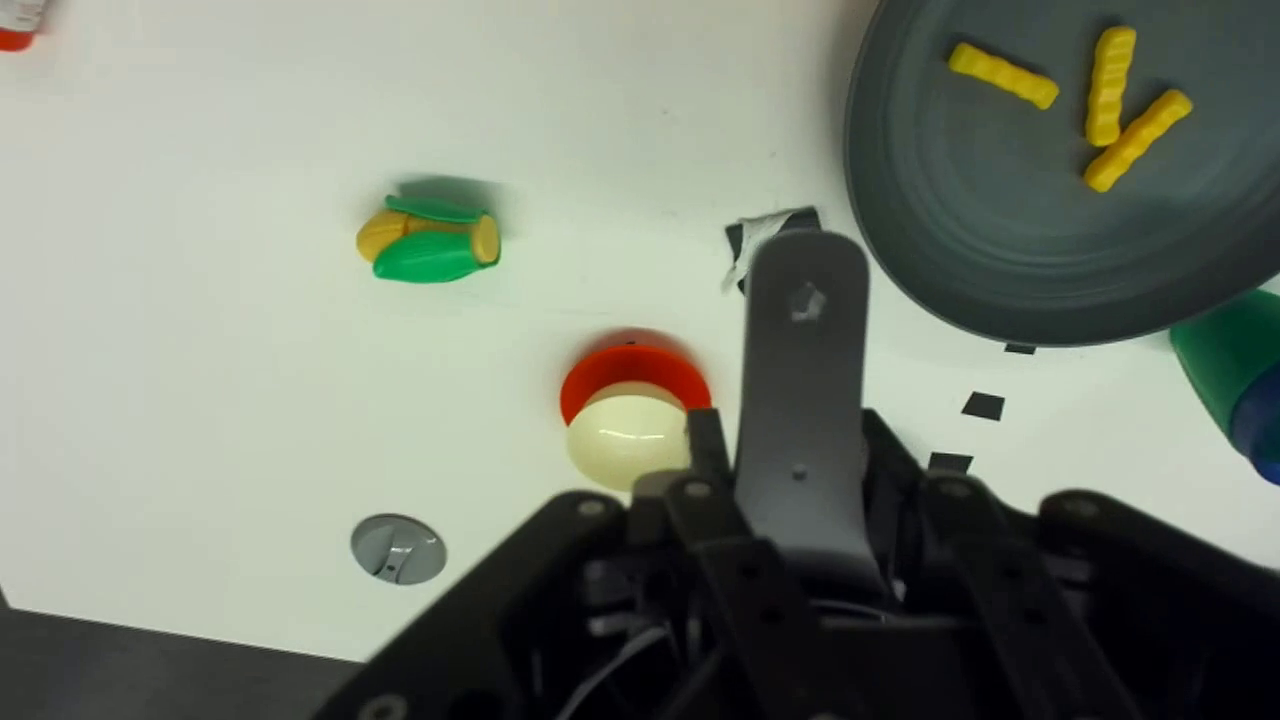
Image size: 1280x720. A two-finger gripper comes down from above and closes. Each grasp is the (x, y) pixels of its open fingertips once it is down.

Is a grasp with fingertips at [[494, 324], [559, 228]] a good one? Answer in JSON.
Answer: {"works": false, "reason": "misses"}

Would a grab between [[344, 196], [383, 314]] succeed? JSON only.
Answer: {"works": false, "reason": "slips"}

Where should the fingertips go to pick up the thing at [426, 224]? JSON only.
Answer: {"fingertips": [[354, 220], [514, 244]]}

